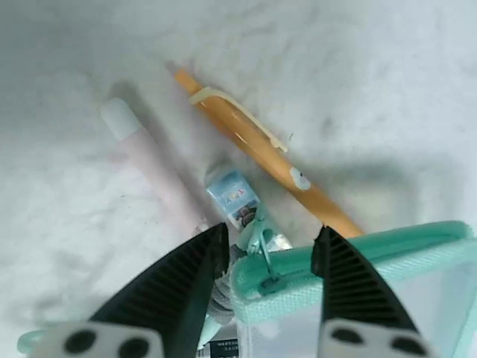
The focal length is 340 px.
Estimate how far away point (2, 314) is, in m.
0.158
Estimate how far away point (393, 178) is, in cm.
19.0
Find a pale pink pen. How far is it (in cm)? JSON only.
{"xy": [152, 171], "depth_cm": 14.7}
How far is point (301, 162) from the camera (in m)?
0.172
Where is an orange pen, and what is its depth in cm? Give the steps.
Location: (261, 154)
Edges: (258, 164), (279, 141)
Span in the image = √((279 − 258)² + (164 − 141)²) = 31 px
Actual span ≈ 1.5 cm
Depth = focal length × actual span / span in the image = 340 × 1.5 / 31 = 16.5 cm
